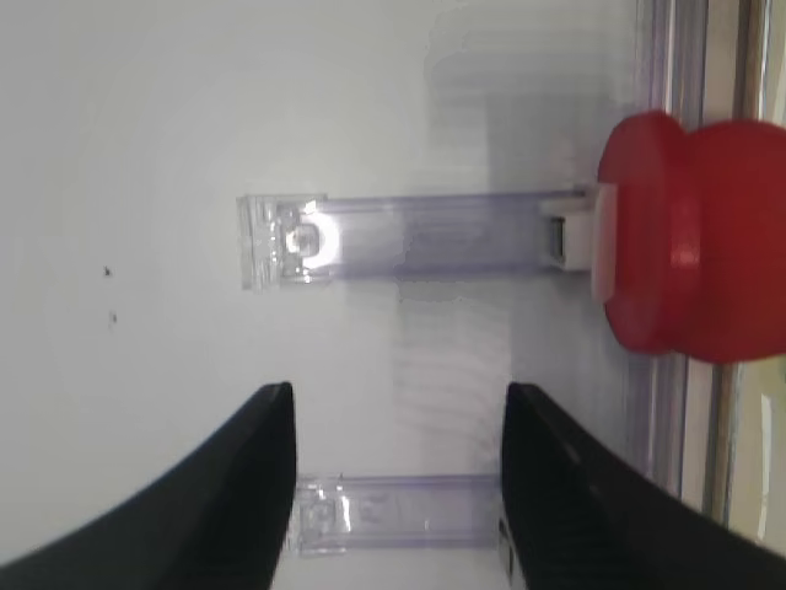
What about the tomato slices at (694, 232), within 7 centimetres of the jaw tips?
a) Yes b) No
b
